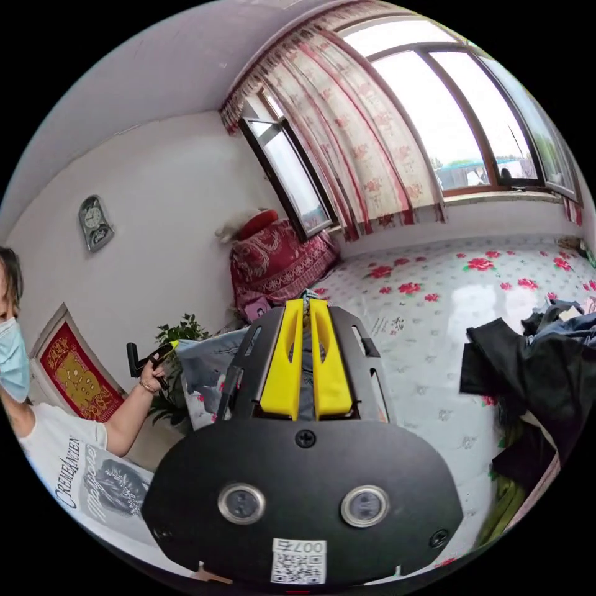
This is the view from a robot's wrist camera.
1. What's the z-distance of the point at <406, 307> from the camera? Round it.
From the lens, the point at <406, 307> is about 67 cm away.
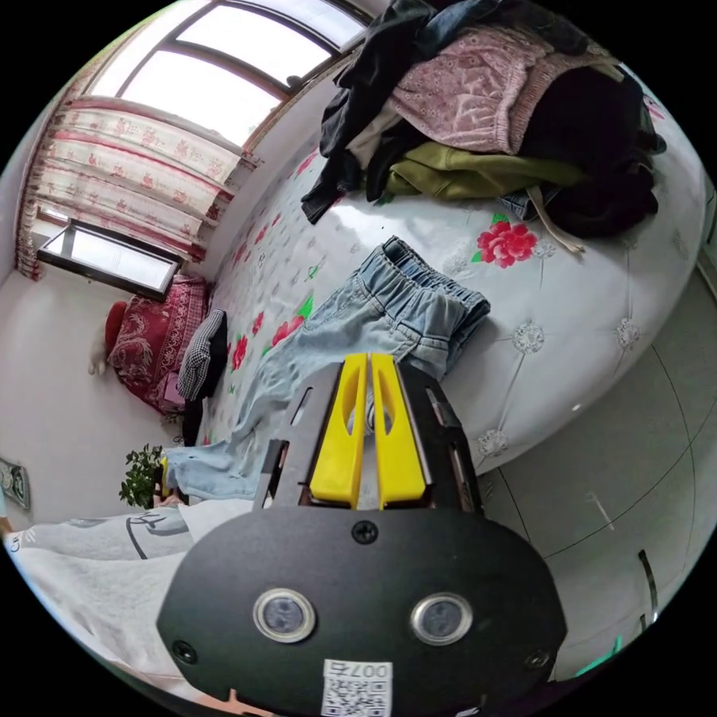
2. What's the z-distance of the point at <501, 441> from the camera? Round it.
From the lens, the point at <501, 441> is about 16 cm away.
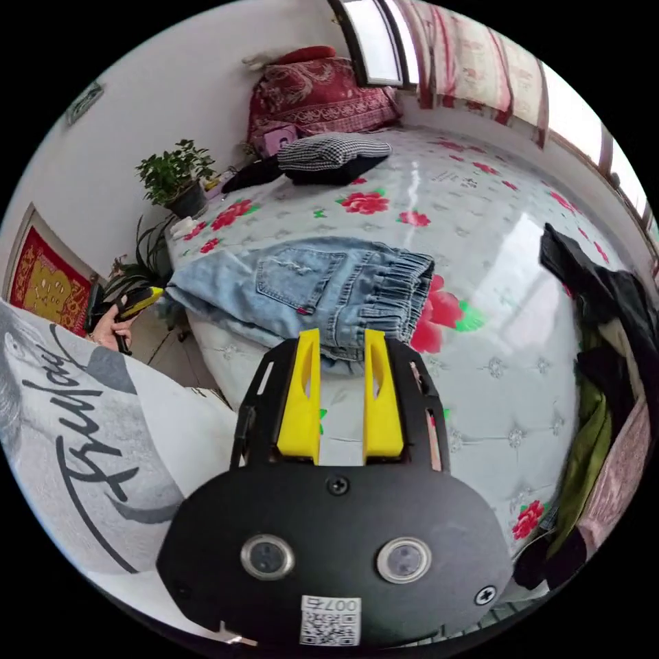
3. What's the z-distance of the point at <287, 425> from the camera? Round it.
From the lens, the point at <287, 425> is about 7 cm away.
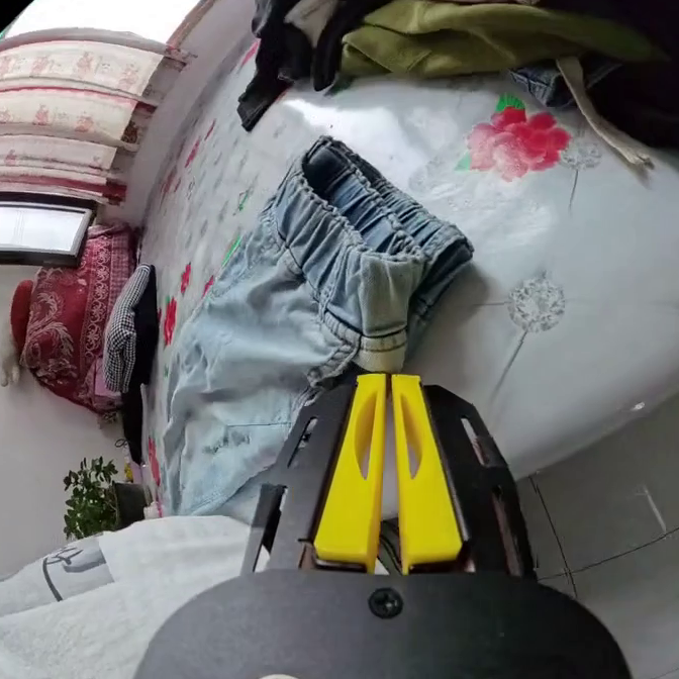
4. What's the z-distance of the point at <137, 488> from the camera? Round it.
From the lens, the point at <137, 488> is about 82 cm away.
